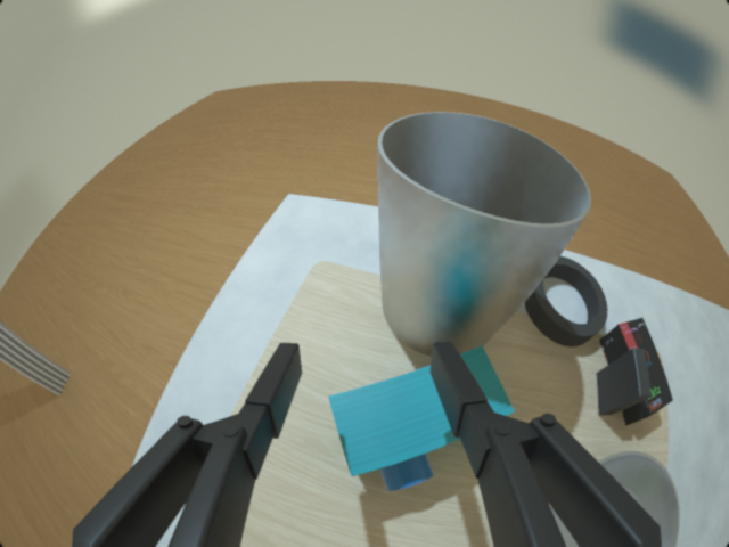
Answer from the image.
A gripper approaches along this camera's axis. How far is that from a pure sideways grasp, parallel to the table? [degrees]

52°

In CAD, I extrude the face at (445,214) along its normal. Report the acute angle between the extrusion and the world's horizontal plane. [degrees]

1°

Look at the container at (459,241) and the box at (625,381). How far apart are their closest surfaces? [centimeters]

12.2 centimeters

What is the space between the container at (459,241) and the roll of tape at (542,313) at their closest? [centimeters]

3.1 centimeters

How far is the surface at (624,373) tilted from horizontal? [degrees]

90°

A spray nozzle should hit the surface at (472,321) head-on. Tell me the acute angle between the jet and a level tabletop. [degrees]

3°

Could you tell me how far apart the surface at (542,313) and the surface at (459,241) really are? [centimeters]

17.6 centimeters

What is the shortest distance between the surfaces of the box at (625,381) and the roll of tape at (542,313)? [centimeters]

3.4 centimeters

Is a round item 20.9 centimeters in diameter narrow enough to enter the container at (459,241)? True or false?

false

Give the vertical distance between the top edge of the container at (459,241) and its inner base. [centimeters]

15.6 centimeters

